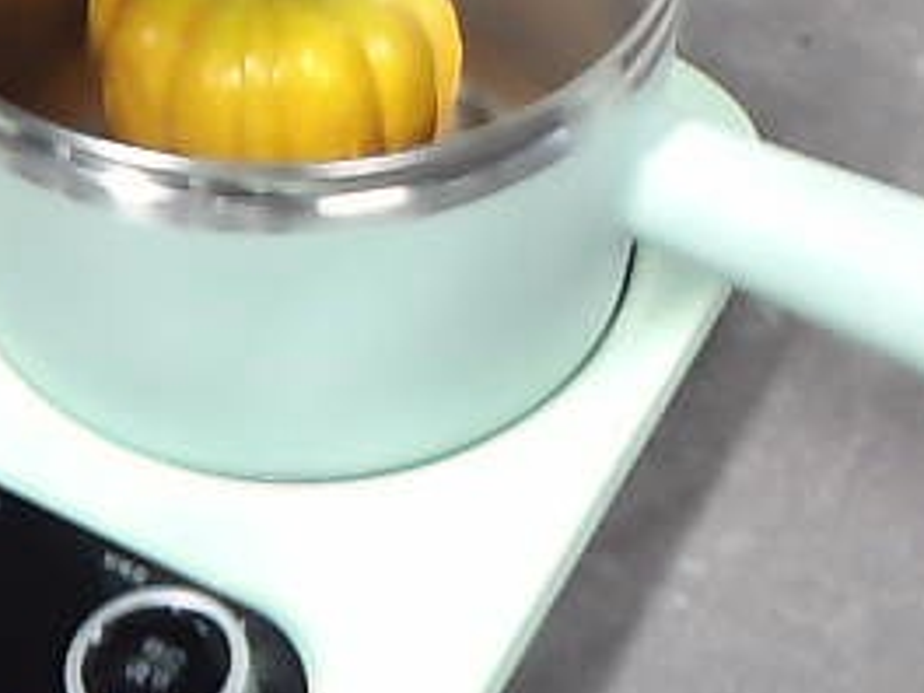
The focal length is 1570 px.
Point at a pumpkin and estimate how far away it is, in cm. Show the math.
Pixel: (271, 26)
Edges: (85, 22), (460, 22)
Apparent size = 460 - 85 = 375 px
Physical size ≈ 8.0 cm
Depth = focal length × physical size / apparent size = 1570 × 8.0 / 375 = 33.5 cm
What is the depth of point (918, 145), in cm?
48.2
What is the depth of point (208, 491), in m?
0.33
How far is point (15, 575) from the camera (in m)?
0.32
